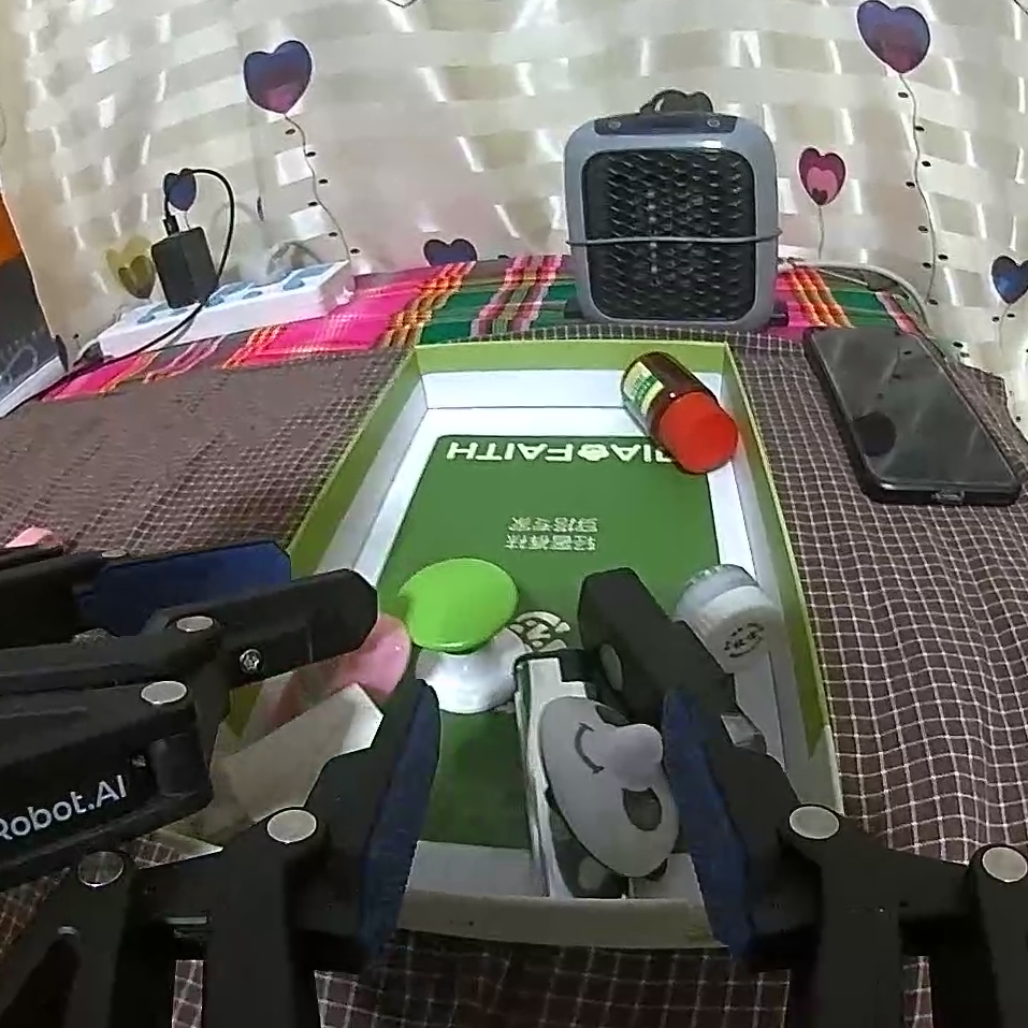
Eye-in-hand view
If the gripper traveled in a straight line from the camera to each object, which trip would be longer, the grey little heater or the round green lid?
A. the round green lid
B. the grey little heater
B. the grey little heater
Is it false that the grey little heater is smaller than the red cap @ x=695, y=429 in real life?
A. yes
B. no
A. yes
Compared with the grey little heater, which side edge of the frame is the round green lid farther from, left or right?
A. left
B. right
B. right
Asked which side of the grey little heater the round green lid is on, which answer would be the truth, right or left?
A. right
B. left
B. left
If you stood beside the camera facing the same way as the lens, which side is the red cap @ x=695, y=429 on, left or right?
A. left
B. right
B. right
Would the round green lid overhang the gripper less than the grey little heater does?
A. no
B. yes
B. yes
